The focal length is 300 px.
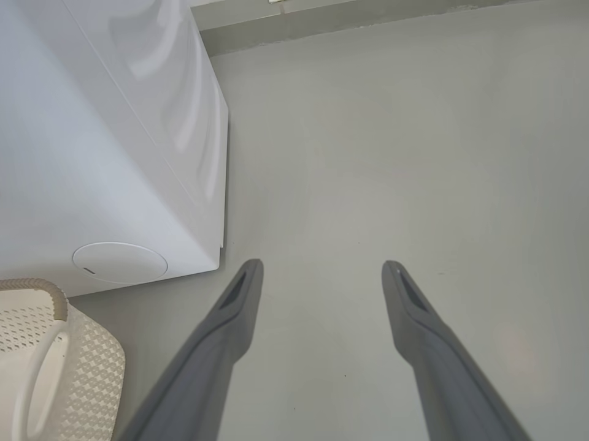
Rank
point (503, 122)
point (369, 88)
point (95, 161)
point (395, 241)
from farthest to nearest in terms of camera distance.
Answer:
point (369, 88) → point (503, 122) → point (395, 241) → point (95, 161)

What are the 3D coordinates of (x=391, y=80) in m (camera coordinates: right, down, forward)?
(0.204, -0.297, 0.622)

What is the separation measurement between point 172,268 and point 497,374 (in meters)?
0.39

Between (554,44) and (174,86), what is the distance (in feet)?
2.56

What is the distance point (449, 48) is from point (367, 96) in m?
0.25

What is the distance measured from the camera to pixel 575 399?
0.26m

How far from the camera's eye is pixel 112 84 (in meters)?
0.24

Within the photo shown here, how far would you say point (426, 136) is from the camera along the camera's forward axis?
1.662ft

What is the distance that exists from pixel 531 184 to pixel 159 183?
0.49m

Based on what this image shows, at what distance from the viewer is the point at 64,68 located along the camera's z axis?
19.5cm

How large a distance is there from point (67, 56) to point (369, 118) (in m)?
0.47

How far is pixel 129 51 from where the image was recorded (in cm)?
27.3

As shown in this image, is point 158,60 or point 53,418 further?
point 158,60

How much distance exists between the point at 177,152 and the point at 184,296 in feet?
0.64

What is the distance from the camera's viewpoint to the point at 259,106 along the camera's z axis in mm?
644

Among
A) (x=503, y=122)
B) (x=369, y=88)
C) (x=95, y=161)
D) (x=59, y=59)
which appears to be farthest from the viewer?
(x=369, y=88)

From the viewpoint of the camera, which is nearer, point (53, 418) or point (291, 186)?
point (53, 418)

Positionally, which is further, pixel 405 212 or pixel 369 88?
pixel 369 88

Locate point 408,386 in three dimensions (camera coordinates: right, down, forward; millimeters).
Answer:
(116, 171, 299)

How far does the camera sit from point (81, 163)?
0.25 metres

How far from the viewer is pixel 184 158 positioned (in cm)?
35.5

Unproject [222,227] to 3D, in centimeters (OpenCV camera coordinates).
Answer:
(-10.6, 1.1, 44.3)

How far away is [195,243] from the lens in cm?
35.5
